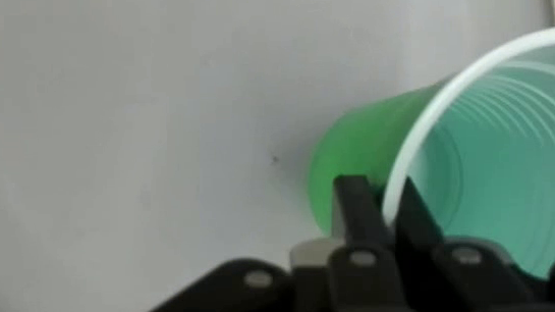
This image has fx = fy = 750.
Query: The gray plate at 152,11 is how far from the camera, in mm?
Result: 287 millimeters
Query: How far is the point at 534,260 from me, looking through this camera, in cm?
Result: 22.7 centimeters
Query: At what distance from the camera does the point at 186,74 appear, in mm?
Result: 290 millimeters
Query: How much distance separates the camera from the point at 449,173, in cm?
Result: 27.5 centimeters
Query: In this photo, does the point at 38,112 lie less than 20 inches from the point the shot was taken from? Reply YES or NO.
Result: YES
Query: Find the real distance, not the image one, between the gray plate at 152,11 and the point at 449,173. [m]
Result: 0.128 meters
